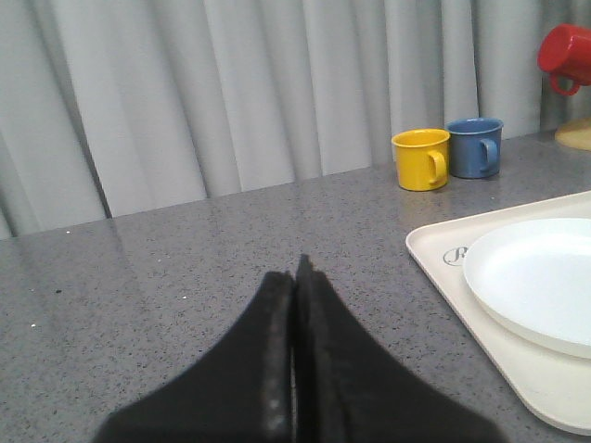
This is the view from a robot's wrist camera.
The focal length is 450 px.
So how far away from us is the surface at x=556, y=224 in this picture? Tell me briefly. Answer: About 45.0 cm from the camera.
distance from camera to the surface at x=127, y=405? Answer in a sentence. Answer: Its depth is about 34.1 cm.
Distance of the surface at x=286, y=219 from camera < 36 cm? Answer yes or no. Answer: No
